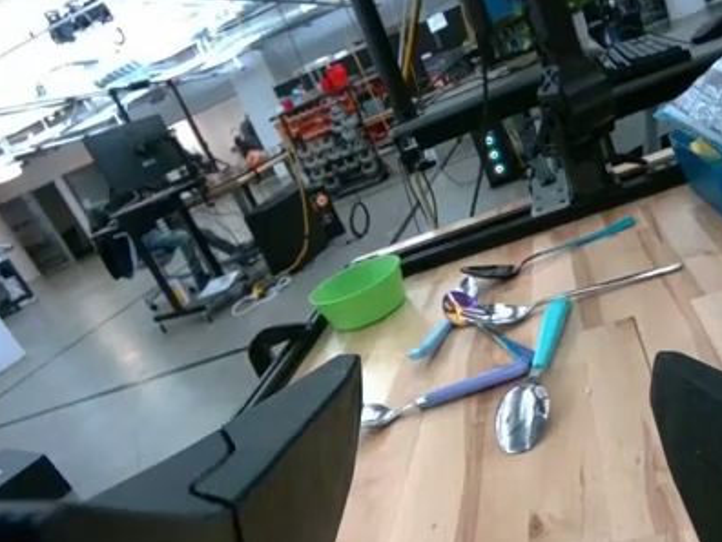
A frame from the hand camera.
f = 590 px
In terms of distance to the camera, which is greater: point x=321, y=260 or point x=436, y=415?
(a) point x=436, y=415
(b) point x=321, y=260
b
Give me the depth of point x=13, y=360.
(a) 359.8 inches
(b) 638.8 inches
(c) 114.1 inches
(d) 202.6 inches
d
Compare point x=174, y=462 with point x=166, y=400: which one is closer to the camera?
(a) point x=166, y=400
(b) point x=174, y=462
b
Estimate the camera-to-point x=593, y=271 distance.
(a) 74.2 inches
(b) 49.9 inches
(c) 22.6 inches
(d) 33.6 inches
c
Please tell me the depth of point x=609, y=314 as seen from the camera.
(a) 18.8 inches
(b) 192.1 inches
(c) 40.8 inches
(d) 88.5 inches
a
